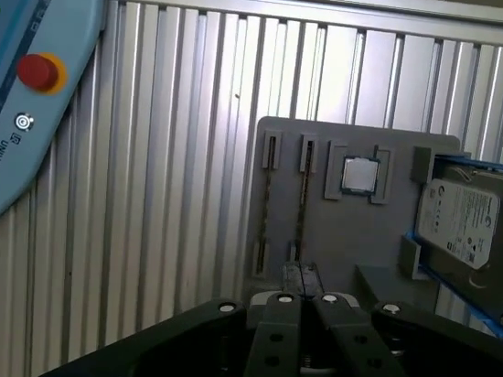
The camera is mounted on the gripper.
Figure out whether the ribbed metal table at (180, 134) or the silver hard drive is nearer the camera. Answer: silver hard drive
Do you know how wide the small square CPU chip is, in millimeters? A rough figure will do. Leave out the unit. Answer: 33
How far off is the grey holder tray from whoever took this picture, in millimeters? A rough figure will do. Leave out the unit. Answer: 376
